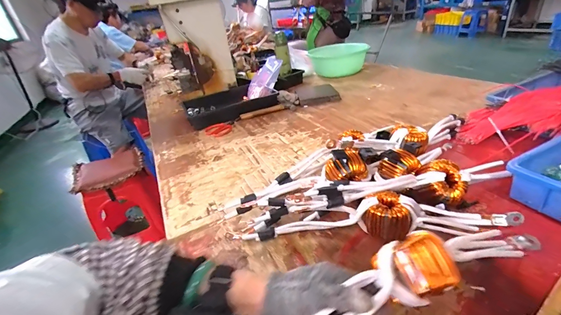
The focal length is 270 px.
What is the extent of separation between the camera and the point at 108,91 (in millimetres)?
1783

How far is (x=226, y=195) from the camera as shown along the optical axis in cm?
63.9

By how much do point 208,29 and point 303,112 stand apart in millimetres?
518

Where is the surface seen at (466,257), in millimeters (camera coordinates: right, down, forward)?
(232, 125, 339)

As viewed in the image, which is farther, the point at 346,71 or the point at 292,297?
the point at 346,71

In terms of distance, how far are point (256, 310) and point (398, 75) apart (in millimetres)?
1168

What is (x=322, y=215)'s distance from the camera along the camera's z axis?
517mm

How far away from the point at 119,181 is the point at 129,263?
48.34 inches

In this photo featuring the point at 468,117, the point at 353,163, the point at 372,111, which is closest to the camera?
the point at 353,163

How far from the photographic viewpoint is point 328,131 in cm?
86.1

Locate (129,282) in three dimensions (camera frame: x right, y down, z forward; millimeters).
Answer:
(-154, 127, 276)

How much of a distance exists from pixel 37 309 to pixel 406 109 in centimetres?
97.3

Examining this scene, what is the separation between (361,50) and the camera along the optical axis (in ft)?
4.303

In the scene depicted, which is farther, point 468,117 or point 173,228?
point 468,117

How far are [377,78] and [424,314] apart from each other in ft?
3.504

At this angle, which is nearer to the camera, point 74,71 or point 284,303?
point 284,303

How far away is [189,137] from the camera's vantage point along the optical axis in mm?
963

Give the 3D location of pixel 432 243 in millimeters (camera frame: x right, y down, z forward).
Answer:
(177, 100, 315)

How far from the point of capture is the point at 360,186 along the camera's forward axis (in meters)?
0.467

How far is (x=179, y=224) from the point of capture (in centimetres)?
57.8

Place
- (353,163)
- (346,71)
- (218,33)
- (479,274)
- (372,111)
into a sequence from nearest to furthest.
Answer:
(479,274) → (353,163) → (372,111) → (218,33) → (346,71)

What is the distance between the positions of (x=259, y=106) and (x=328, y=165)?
54.8 cm

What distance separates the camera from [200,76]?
133.6cm
